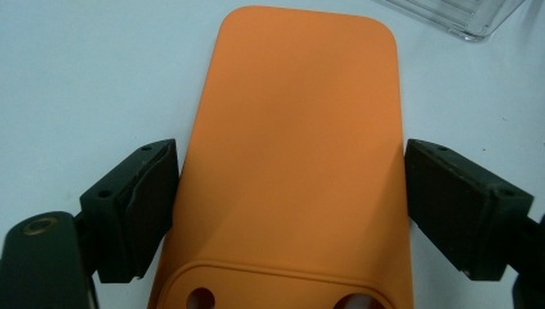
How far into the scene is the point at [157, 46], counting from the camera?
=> 12.8 cm
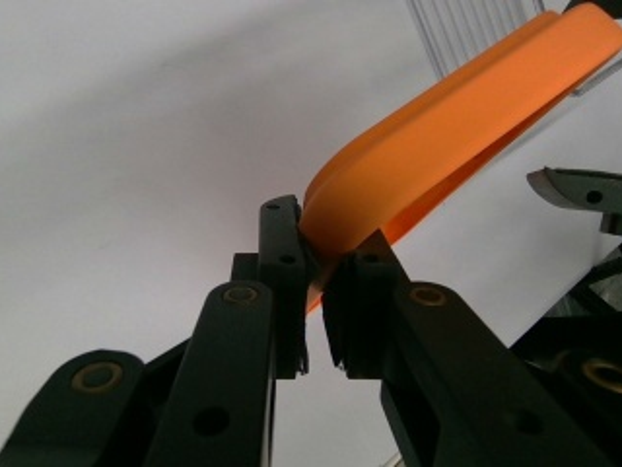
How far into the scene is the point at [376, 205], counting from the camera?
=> 7.8 cm
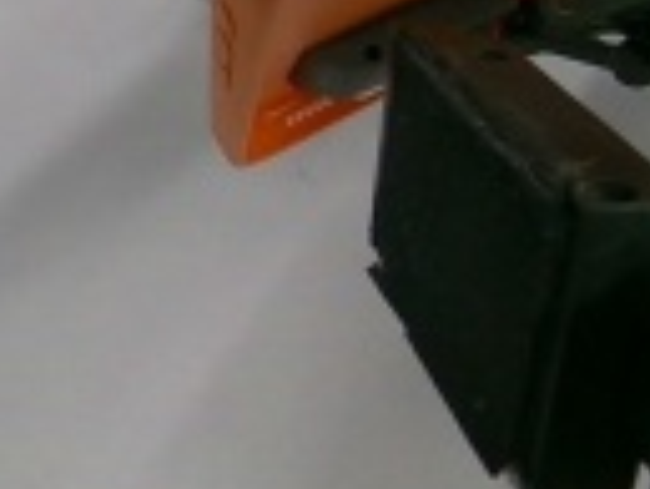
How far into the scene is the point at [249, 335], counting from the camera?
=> 29.1 cm
